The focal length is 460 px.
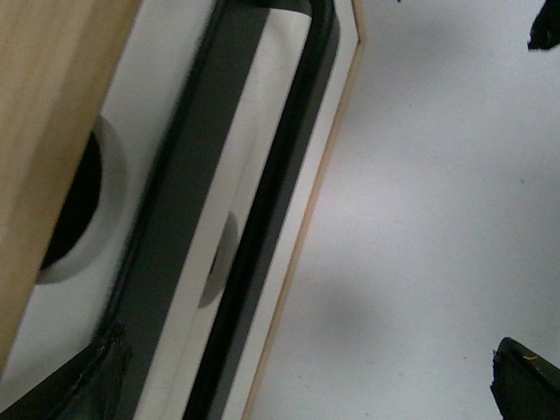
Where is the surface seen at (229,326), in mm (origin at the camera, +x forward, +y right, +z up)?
(119, -14, -31)

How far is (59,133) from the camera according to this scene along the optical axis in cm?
9.0

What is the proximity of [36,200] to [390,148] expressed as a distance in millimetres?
236

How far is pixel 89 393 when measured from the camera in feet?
0.26

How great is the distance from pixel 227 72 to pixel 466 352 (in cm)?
19.7

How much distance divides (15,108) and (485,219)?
0.799 ft

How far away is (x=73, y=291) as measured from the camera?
10.5cm

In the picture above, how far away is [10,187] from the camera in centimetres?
8.5

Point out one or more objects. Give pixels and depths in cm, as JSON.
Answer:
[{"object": "handle", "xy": [286, 163], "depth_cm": 12.7}]

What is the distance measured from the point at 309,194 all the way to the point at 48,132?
0.677ft

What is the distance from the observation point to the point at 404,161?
0.934 ft

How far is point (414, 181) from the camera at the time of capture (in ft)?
0.92

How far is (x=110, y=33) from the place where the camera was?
9.7 cm

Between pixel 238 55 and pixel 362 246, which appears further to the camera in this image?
pixel 362 246

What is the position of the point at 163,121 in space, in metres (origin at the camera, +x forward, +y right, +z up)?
(0.125, -0.032, 0.024)

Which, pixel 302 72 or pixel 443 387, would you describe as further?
pixel 443 387

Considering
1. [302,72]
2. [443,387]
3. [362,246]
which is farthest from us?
[362,246]

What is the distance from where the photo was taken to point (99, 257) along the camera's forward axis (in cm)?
11.2
